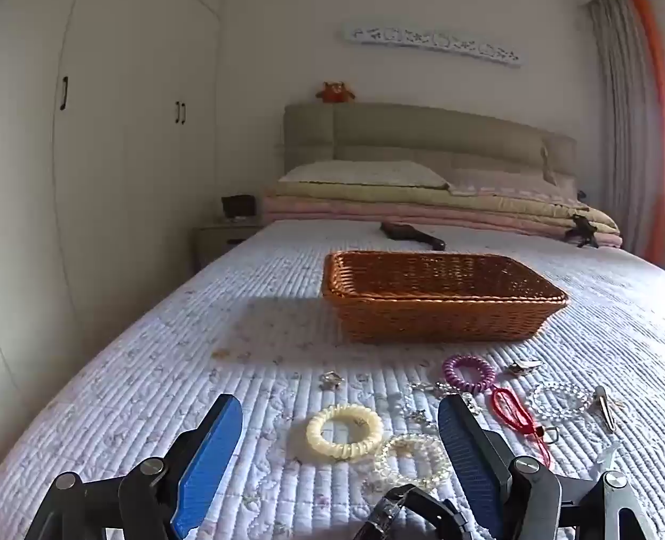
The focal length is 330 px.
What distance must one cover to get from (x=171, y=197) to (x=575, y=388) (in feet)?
5.709

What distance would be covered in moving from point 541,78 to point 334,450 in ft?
8.252

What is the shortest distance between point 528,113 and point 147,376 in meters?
2.391

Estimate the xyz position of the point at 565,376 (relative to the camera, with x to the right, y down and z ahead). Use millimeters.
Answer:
(245, 104, 268)

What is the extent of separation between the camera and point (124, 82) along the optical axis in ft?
3.337

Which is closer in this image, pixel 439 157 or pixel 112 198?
pixel 112 198

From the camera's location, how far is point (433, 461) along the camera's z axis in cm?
18.7

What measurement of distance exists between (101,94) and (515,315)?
4.717 feet

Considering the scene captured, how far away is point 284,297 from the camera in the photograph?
0.474 metres

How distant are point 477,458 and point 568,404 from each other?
24.6 cm

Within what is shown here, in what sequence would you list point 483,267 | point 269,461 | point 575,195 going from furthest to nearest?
point 575,195 → point 483,267 → point 269,461

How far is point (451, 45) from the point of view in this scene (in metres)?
1.643

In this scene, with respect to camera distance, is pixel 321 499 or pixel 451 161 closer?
pixel 321 499

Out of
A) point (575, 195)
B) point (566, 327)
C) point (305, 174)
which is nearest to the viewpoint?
point (566, 327)

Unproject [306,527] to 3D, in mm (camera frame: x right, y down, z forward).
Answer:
(-16, 141, 141)

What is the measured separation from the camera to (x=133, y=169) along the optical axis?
1.198m

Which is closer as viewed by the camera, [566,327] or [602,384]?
[602,384]

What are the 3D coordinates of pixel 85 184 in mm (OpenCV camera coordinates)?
(-884, -340, 917)

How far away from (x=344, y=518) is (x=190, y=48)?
2.115 metres

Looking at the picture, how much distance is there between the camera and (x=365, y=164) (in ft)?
4.681

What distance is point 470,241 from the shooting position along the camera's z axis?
968mm

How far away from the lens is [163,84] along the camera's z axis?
1.303 meters

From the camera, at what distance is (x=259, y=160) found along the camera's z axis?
1.993 metres
